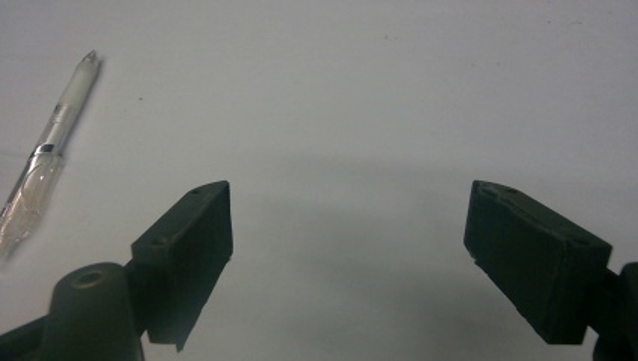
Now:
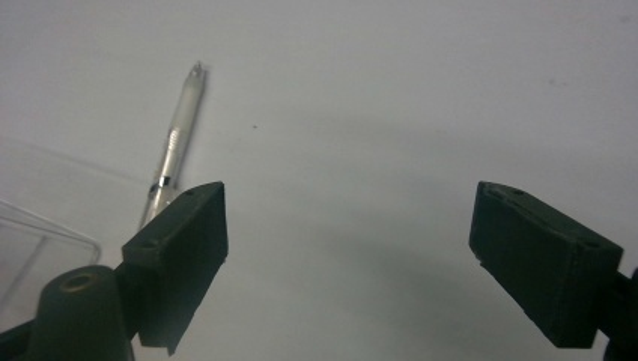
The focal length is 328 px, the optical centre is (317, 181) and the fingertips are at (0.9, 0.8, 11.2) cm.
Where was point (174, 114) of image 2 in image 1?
[63, 93]
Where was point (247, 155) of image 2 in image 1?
[131, 123]
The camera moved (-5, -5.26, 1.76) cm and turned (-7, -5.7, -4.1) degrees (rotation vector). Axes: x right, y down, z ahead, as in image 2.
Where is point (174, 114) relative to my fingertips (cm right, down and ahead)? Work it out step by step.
Same point in image 1: (63, 93)
Lens distortion: small
Corrected for the turn = (63, 93) rotated by (7, 5.7, 4.1) degrees = (110, 39)
Disparity in y = 39 - 114 = -75 px
Pixels from centre = 39 - 181 = -142 px
Depth = (focal length · move down - pixels from centre · move ahead) / disparity = (328 · (-5.26) - (-142) · 1.76) / (-75) = (-1725.28 - (-249.92)) / (-75) = -1475.36 / (-75) = 19.7 cm
Right of the camera = (x - centre x) · depth / focal length = (174 - 317) · 19.7 / 328 = -8.6 cm
Down from the camera = (y - centre y) · depth / focal length = (114 - 181) · 19.7 / 328 = -4.0 cm
From the fingertips = (right, down, depth) - fingertips = (-8.6, -4.0, 19.7) - (0.9, 0.8, 11.2) = (-9.5, -4.8, 8.5) cm
If I closed now, would that point be between the fingertips? no
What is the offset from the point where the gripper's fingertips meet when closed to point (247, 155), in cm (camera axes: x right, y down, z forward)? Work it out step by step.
Same point in image 1: (131, 123)
Lens distortion: small
Corrected for the turn = (131, 123) rotated by (7, 5.7, 4.1) degrees = (173, 73)
Disparity in y = 73 - 155 = -82 px
Pixels from centre = 73 - 181 = -108 px
Depth = (focal length · move down - pixels from centre · move ahead) / disparity = (328 · (-5.26) - (-108) · 1.76) / (-82) = (-1725.28 - (-190.08)) / (-82) = -1535.2 / (-82) = 18.7 cm
Right of the camera = (x - centre x) · depth / focal length = (247 - 317) · 18.7 / 328 = -4.0 cm
Down from the camera = (y - centre y) · depth / focal length = (155 - 181) · 18.7 / 328 = -1.5 cm
From the fingertips = (right, down, depth) - fingertips = (-4.0, -1.5, 18.7) - (0.9, 0.8, 11.2) = (-4.9, -2.3, 7.5) cm
If I closed now, would that point be between the fingertips? no
